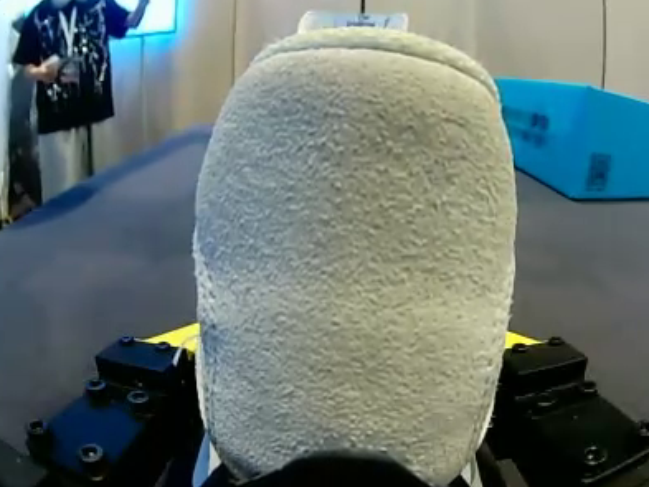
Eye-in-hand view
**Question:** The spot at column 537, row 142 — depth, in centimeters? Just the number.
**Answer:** 40.5

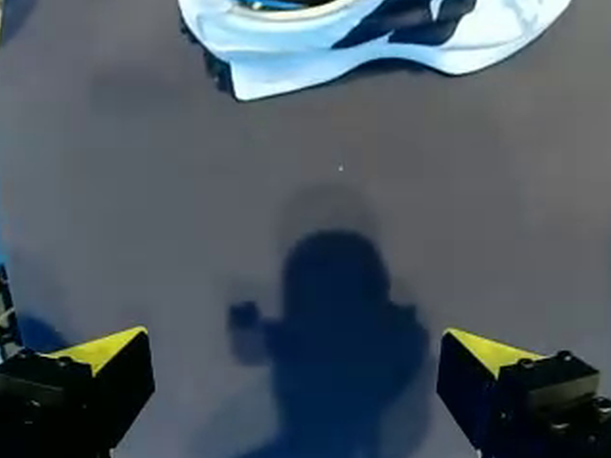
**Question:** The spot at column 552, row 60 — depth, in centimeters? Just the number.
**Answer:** 25.7

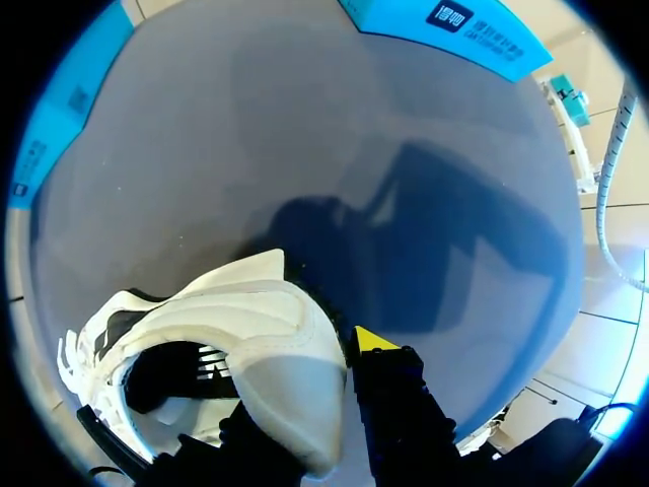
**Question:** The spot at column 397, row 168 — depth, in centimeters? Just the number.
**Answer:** 16.9

